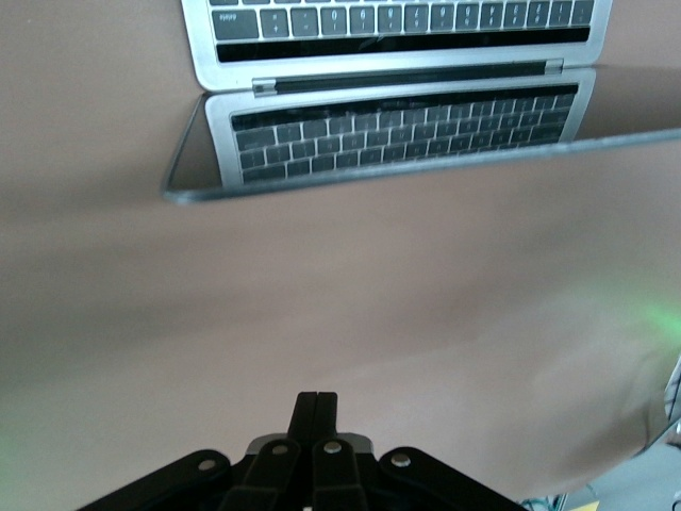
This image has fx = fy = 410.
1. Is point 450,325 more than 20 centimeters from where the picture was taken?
Yes.
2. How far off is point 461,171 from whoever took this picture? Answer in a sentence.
I'd say 34.2 centimeters.
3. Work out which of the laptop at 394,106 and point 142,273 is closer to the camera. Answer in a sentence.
The laptop at 394,106 is closer to the camera.
